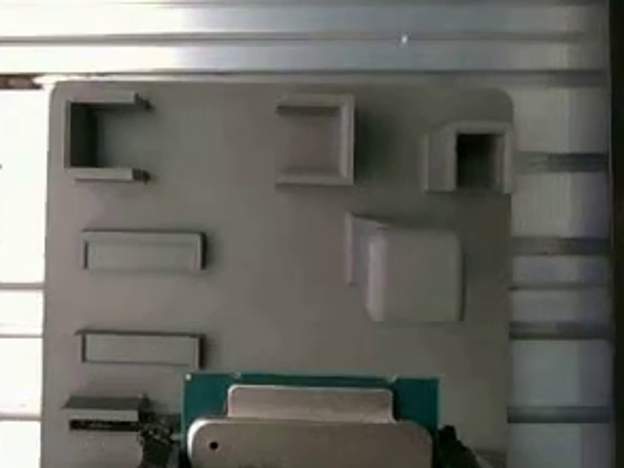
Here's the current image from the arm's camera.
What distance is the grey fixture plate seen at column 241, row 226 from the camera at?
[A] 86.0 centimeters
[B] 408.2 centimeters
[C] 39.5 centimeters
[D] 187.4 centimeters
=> [C] 39.5 centimeters
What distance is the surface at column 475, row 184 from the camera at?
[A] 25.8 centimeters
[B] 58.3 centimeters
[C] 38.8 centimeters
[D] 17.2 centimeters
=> [C] 38.8 centimeters
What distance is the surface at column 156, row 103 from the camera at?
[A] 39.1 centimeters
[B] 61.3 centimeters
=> [A] 39.1 centimeters
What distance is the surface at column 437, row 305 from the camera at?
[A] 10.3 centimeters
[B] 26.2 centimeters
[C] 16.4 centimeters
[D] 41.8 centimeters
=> [B] 26.2 centimeters
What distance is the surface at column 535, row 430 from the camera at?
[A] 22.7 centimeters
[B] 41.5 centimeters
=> [B] 41.5 centimeters
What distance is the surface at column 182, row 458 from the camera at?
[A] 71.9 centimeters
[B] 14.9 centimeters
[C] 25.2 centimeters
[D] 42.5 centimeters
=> [B] 14.9 centimeters
